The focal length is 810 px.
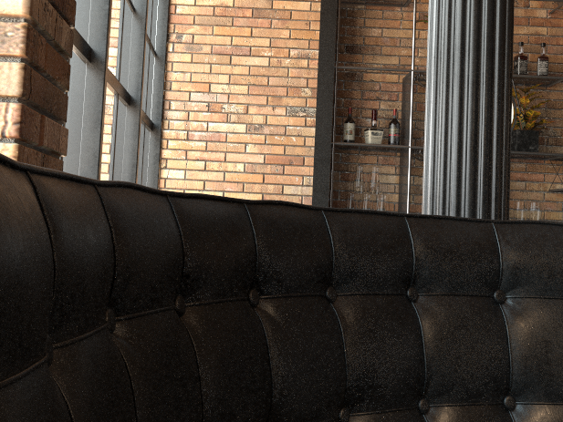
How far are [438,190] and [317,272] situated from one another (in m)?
0.81

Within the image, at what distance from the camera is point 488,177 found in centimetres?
190

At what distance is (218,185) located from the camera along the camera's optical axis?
5.89m

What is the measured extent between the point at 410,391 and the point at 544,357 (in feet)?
0.88

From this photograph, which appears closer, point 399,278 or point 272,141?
point 399,278

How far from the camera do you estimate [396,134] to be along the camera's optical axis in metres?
6.12

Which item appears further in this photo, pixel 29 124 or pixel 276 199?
pixel 276 199

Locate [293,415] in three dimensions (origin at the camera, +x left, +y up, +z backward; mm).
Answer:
(-15, -270, -1097)

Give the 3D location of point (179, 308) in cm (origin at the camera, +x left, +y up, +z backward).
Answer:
(12, -11, -92)

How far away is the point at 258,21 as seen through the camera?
5923 mm

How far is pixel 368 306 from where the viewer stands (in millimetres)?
1261

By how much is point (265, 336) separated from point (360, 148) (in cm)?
534

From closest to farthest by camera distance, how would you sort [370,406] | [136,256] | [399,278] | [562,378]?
[136,256], [370,406], [399,278], [562,378]

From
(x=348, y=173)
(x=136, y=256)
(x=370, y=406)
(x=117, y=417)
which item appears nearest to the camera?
(x=117, y=417)

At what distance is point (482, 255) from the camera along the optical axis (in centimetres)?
141

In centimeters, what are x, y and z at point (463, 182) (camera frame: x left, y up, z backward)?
(-42, 7, -191)

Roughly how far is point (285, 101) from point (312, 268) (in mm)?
4826

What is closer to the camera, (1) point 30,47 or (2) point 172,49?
(1) point 30,47

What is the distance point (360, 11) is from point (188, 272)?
5.73 metres

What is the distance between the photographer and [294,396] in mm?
1098

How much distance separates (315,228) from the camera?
121 centimetres

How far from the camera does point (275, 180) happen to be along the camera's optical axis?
5901 mm

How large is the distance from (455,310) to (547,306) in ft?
0.59
